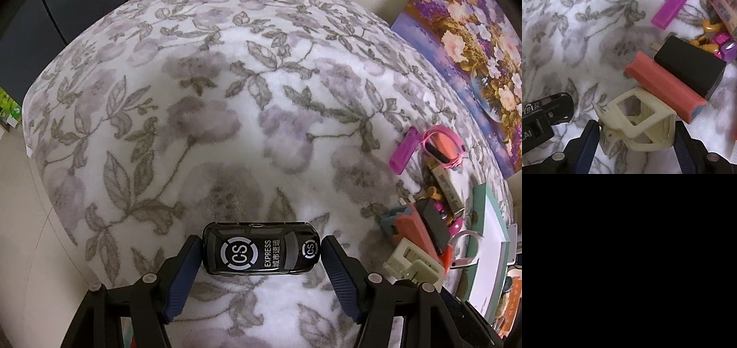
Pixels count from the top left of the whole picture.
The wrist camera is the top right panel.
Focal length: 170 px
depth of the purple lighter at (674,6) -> around 16.9 cm
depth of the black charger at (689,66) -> around 11.7 cm
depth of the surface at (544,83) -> around 22.8 cm
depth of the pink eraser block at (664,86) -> around 12.0 cm
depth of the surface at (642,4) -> around 19.7 cm
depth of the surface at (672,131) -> around 10.9 cm
